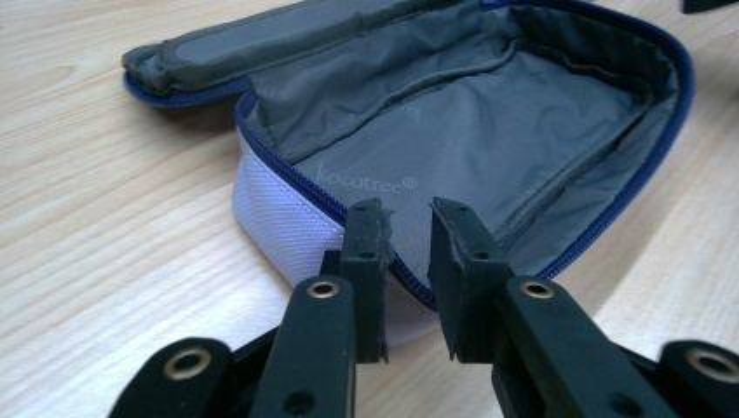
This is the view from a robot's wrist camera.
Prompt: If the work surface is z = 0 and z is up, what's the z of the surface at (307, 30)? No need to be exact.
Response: 4 cm.

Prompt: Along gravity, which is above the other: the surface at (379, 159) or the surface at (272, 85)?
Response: The surface at (272, 85).

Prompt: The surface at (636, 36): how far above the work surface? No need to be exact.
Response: 4 cm.

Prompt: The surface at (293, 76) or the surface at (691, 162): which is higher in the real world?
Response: The surface at (293, 76).

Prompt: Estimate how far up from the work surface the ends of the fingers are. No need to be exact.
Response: 4 cm.

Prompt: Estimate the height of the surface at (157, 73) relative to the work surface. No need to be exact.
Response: 3 cm.

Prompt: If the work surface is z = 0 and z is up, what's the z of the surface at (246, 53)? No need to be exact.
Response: 3 cm.

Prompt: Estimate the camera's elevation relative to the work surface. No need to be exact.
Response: 13 cm.

